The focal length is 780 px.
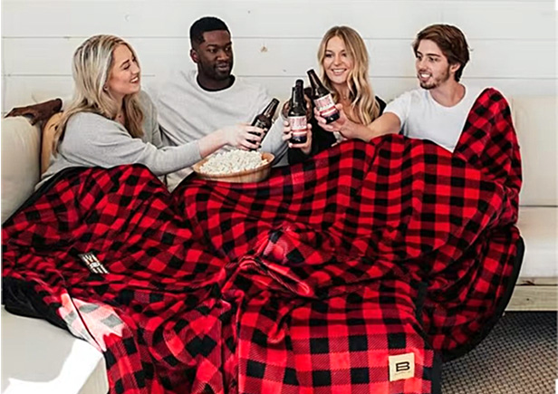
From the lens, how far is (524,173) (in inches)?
109

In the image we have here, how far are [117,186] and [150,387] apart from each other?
719mm

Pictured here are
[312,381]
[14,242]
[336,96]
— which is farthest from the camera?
[336,96]

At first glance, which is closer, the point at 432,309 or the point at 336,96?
the point at 432,309

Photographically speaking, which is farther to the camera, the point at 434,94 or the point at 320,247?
the point at 434,94

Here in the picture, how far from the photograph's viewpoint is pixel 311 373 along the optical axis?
1800mm

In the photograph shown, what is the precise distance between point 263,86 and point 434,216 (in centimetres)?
103

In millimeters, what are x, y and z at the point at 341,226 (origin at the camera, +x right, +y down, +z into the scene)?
(179, 85, 2230)

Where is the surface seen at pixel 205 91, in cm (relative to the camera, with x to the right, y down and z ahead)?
(-26, -37, 274)

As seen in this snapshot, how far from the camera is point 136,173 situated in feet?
7.64

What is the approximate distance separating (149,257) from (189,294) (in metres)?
0.22

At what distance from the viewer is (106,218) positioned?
2.24 meters

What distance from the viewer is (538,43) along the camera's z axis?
9.84 ft

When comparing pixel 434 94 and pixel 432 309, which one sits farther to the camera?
pixel 434 94

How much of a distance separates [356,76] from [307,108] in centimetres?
21

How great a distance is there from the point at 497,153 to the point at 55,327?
1451 mm

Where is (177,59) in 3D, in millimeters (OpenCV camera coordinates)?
(-388, -529, 3006)

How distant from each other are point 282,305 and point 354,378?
0.25 metres

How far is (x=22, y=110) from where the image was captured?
2621 mm

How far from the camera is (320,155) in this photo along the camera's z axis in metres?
2.41

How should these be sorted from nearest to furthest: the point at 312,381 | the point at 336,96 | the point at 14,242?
1. the point at 312,381
2. the point at 14,242
3. the point at 336,96

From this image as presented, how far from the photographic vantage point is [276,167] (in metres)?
2.48

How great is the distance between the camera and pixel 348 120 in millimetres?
2533
